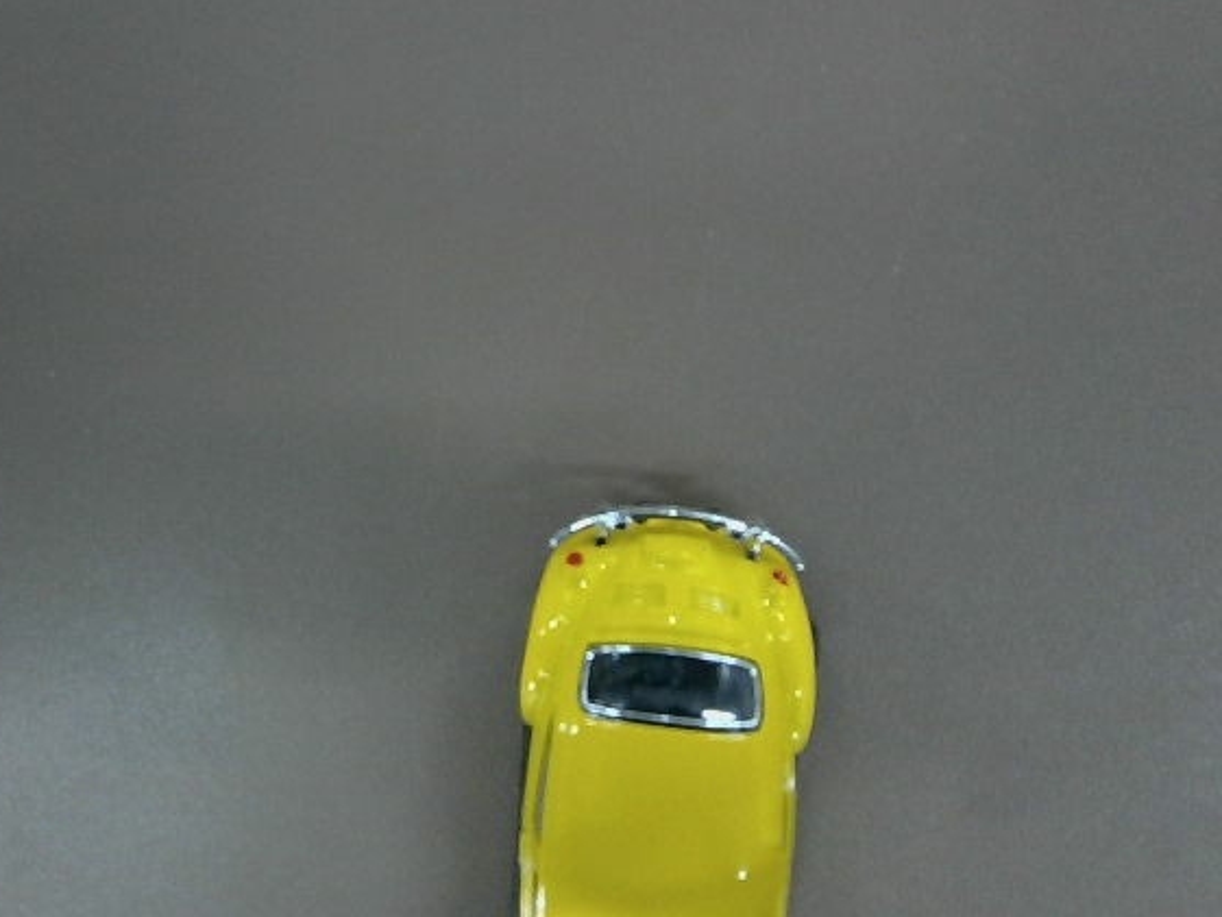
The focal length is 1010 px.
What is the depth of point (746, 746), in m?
0.149
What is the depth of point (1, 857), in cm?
20.3
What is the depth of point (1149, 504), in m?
0.174
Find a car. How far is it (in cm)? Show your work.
Pixel: (667, 671)
Edge pixels: (521, 709), (813, 712)
Span in the image = √((813 − 521)² + (712 − 709)²) = 292 px
Physical span ≈ 4.6 cm
Distance = focal length × physical span ÷ span in the image = 1010 × 4.6 ÷ 292 = 15.9 cm
